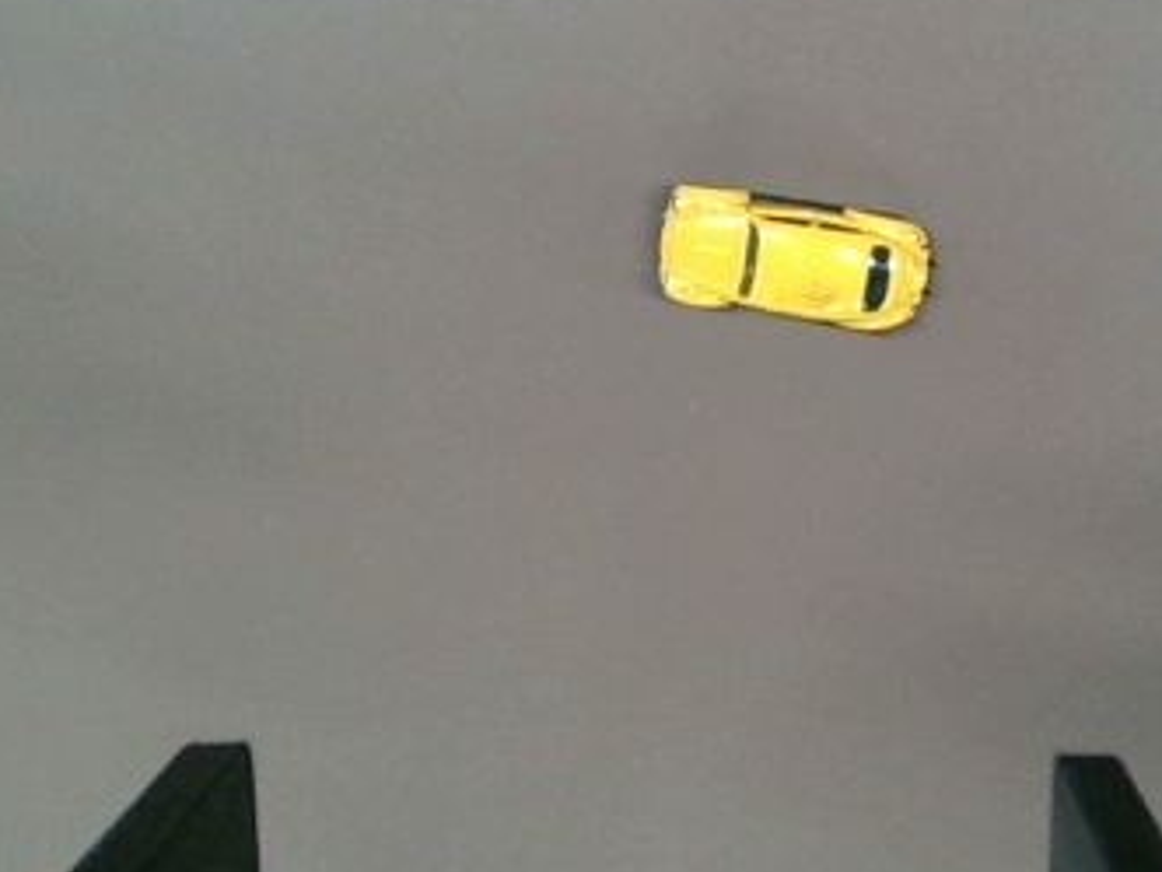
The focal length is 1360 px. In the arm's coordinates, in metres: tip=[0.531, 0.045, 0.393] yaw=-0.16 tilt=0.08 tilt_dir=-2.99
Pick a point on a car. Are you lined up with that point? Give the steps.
Car: at (827, 264)
Where the gripper would land: (785, 312)
Gap right in the image ≈ 0.017 m
Gap up in the image ≈ 0.019 m
Image right, in the arm's axes = (cos(yaw), sin(yaw)) = (cos(-0.16), sin(-0.16)) = (0.987, -0.159)
Image up, in the arm's axes = (-sin(yaw), cos(yaw)) = (0.159, 0.987)
Move = gap right × image right + gap up × image up = 0.017 × (0.987, -0.159) + 0.019 × (0.159, 0.987) = (0.020, 0.016) m
Goal = tip + move = (0.531, 0.045) + (0.020, 0.016) = (0.551, 0.061) m
Distance to move = √(0.020² + 0.016²) = 0.026 m
Lined up (within 0.02 m)? 0.026 ≥ 0.02, so no
